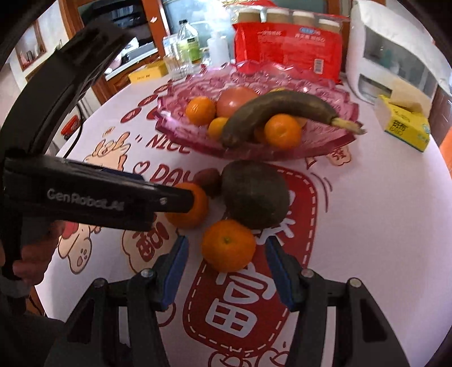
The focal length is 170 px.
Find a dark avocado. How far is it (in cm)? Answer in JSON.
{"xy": [254, 194], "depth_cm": 13.4}
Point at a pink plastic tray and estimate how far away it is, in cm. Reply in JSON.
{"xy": [336, 93], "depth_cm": 18.9}
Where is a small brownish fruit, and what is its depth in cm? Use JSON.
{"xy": [207, 180], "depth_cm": 17.3}
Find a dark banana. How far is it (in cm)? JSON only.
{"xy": [271, 108], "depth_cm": 15.9}
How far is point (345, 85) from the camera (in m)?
0.33
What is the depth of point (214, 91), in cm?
26.8
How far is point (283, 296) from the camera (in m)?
0.07
